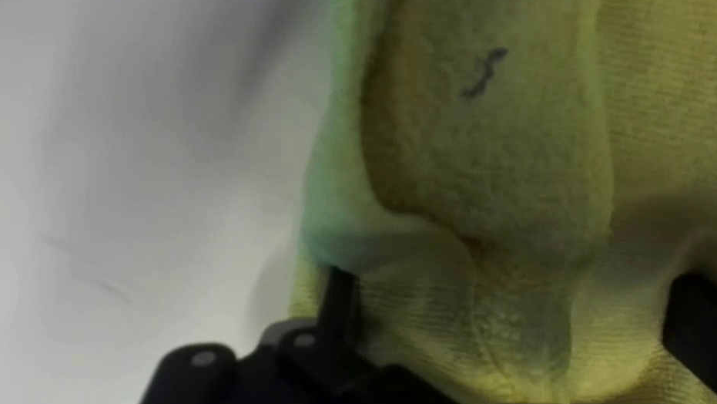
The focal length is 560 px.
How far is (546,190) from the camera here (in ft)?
0.417

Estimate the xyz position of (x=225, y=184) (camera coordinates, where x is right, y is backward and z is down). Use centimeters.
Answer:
(-3.9, -17.0, -0.5)

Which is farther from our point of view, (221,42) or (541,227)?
(221,42)

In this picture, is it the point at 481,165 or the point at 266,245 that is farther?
the point at 266,245

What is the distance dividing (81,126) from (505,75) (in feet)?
0.405

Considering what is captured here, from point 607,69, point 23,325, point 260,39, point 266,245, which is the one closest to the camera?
point 607,69

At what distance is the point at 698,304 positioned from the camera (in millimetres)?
133

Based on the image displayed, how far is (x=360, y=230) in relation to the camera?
0.136 meters

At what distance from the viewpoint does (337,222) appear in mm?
138

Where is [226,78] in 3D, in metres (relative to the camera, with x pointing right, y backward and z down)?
(-0.036, -0.158, -0.034)

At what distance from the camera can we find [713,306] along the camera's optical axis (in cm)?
12.7

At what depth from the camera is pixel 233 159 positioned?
0.167 m

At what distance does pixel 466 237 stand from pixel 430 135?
0.027m

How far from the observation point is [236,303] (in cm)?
18.5

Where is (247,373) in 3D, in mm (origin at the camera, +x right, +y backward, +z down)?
(-21, -113, 33)

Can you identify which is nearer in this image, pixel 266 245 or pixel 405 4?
pixel 405 4

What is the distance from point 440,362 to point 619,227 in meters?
0.056

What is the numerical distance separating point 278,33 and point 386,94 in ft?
0.124

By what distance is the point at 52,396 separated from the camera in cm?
21.6

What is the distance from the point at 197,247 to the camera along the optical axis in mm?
180

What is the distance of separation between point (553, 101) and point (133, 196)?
12.6 centimetres

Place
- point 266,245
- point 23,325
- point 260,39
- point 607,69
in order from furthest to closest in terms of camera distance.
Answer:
1. point 23,325
2. point 266,245
3. point 260,39
4. point 607,69

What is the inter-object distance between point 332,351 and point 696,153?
0.305 feet
